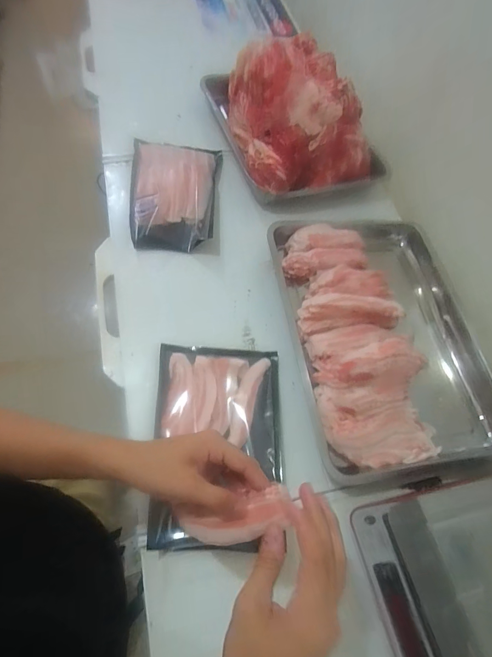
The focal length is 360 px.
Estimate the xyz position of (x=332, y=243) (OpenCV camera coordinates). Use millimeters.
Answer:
(168, -165, 717)

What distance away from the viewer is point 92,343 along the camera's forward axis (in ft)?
5.703

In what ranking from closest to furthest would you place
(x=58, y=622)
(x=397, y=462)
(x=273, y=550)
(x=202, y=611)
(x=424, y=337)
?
1. (x=273, y=550)
2. (x=58, y=622)
3. (x=202, y=611)
4. (x=397, y=462)
5. (x=424, y=337)

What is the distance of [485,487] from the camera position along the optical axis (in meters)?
0.471

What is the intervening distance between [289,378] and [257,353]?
0.229 feet

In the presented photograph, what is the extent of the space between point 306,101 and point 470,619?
0.794m

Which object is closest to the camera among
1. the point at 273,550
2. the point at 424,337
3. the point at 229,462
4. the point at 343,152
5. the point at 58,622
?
the point at 273,550

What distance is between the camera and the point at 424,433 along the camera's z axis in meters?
0.599

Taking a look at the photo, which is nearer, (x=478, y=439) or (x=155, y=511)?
(x=155, y=511)

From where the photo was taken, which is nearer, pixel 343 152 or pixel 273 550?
pixel 273 550

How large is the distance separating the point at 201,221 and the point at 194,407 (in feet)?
1.236

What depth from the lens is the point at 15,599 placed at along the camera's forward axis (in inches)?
14.81

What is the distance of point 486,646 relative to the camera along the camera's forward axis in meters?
0.393

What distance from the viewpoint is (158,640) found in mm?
426

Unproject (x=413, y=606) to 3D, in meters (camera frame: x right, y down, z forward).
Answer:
(0.202, 0.337, 0.435)

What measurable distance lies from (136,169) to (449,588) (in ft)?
2.799

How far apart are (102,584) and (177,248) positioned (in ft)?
1.815

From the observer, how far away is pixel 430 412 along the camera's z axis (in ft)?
2.078

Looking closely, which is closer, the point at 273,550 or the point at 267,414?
the point at 273,550

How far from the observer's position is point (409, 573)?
445 mm

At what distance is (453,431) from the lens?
62.1 cm

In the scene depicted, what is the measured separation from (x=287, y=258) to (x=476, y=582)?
0.550 meters

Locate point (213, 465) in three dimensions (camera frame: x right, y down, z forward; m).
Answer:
(-0.037, 0.151, 0.384)
